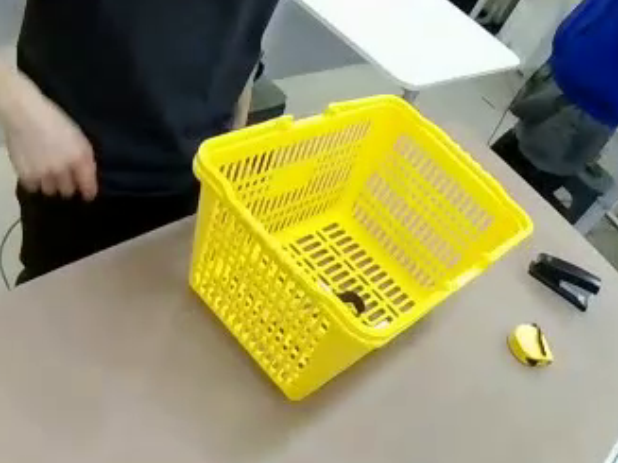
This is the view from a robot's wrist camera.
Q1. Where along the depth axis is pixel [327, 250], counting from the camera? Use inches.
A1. About 35.5 in from the camera.

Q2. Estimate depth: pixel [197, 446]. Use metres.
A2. 0.642 m from the camera.

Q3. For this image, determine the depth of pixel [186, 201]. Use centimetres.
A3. 103.8 cm from the camera.

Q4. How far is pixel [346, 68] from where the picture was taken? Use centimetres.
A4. Around 316.7 cm.

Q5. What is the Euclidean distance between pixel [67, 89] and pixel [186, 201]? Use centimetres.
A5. 27.4 cm

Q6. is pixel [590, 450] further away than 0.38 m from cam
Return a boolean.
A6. True

